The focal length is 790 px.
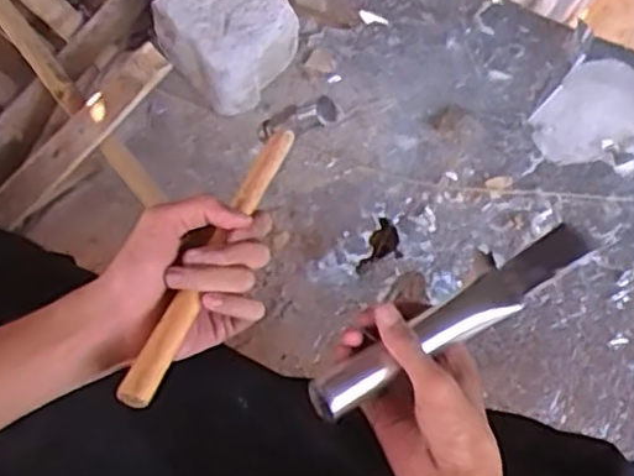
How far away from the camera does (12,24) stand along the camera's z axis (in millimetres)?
777

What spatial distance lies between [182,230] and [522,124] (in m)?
0.441

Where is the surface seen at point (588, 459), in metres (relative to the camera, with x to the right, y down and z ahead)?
(0.199, 0.162, 0.575)

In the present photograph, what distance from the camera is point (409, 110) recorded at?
2.758 ft

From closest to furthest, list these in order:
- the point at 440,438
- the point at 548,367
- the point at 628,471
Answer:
the point at 440,438 < the point at 628,471 < the point at 548,367

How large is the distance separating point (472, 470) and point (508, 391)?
0.620ft

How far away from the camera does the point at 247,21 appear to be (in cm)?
78.1

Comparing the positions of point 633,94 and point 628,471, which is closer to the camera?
point 628,471

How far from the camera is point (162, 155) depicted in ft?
2.595

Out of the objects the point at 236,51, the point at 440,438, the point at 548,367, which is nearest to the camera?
the point at 440,438

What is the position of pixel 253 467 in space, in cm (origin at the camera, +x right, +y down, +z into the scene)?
(-4.3, 15.5, 52.9)

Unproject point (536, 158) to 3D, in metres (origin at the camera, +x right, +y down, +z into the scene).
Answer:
(0.226, -0.081, 0.817)

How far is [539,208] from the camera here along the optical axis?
78.8 cm

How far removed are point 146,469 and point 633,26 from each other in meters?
1.209

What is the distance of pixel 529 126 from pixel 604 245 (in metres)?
0.154

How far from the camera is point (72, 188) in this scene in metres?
0.772

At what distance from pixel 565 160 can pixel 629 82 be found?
12.6 centimetres

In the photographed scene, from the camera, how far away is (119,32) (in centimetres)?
82.4

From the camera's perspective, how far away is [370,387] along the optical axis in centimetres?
54.2

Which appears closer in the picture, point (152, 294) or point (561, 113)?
point (152, 294)

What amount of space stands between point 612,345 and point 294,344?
11.23 inches

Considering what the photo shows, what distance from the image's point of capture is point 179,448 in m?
0.531

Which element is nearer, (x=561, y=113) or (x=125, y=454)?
(x=125, y=454)
